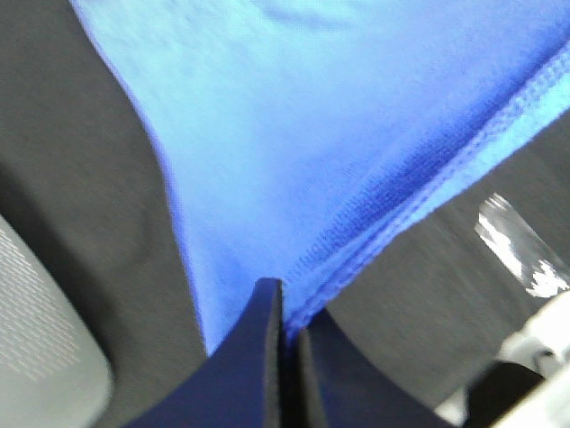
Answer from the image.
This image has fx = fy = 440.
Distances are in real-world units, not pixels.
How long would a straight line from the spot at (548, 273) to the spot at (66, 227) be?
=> 467 millimeters.
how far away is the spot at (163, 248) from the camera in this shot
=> 446 millimeters.
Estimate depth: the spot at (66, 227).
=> 454 millimeters.
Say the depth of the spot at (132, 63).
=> 449 millimeters.
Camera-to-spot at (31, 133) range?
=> 466 millimeters.
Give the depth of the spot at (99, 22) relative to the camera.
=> 462 millimeters.
